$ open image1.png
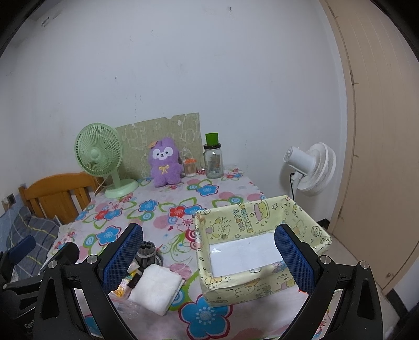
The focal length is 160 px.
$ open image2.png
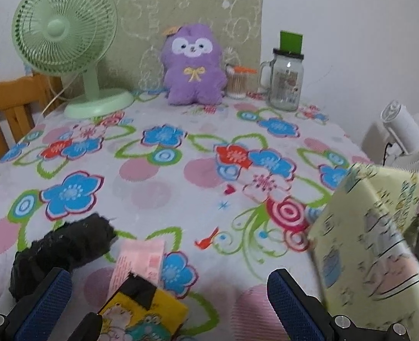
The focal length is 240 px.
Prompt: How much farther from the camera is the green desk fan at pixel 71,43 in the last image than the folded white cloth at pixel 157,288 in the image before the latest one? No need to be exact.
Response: 116 mm

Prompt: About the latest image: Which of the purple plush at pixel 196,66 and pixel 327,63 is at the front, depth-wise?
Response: the purple plush at pixel 196,66

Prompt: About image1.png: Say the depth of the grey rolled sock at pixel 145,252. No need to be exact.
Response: 267 mm

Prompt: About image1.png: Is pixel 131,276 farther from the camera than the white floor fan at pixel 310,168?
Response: no

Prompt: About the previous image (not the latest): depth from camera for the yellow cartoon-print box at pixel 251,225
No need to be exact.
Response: 315 mm

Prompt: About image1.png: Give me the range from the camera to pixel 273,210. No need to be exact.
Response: 311 mm

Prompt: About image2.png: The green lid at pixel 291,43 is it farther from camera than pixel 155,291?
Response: yes

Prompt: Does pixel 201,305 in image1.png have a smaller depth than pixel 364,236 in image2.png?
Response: no

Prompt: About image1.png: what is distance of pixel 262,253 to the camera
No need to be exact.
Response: 285 mm

